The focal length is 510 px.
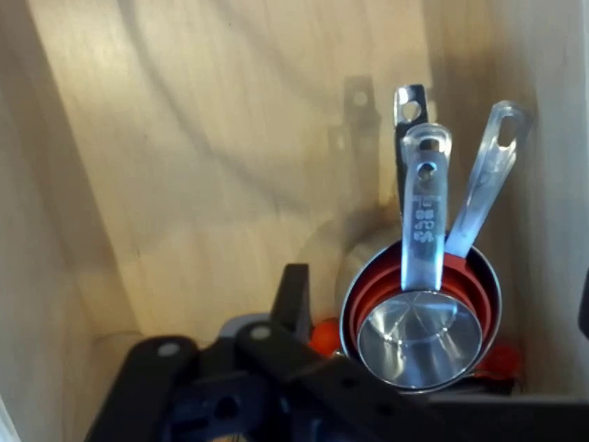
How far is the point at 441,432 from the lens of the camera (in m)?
0.074

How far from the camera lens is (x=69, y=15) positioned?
25.7 cm

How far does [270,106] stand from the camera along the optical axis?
0.895ft

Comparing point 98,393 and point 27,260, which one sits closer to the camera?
point 27,260

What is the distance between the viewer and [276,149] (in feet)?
0.916

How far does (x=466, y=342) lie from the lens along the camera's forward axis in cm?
27.0

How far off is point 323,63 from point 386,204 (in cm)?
8.5

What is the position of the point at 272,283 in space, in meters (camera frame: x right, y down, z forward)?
(-0.012, 0.037, 0.302)

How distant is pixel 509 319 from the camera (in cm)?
30.5

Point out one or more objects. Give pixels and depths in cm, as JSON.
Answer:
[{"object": "handles", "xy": [424, 234], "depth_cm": 23.7}, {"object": "nest", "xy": [460, 281], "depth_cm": 26.6}]

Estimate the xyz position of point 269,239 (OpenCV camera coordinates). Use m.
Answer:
(-0.014, 0.011, 0.294)

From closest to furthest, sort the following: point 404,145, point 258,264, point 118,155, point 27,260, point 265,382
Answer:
point 265,382
point 404,145
point 27,260
point 118,155
point 258,264

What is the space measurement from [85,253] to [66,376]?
6.5cm

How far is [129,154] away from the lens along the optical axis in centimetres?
27.6

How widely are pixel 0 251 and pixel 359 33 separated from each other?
7.75 inches

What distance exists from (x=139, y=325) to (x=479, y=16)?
256mm

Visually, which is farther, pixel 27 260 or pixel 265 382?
pixel 27 260

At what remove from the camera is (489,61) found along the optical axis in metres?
0.269
